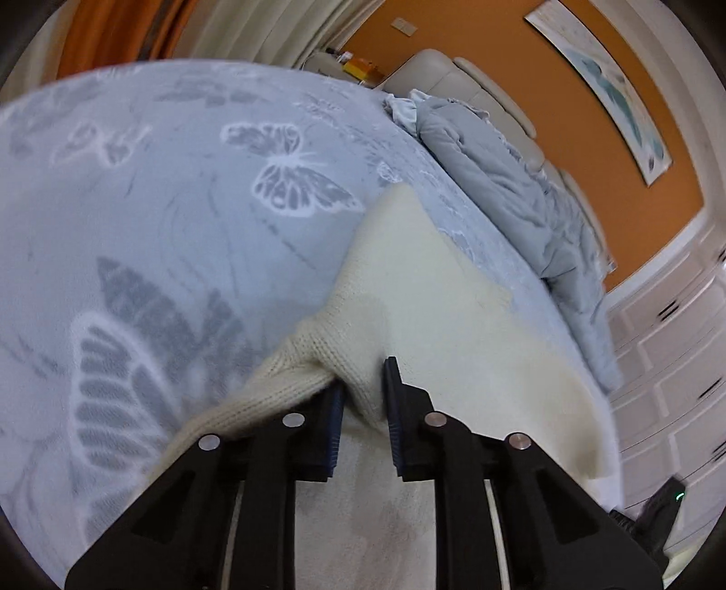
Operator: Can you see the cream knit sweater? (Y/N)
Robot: Y
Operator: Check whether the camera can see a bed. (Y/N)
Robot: Y
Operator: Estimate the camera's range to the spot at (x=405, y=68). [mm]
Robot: 1092 mm or so.
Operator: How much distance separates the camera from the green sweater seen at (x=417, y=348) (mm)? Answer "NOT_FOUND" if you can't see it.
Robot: NOT_FOUND
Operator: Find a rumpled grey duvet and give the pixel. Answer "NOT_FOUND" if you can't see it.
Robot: (x=513, y=191)
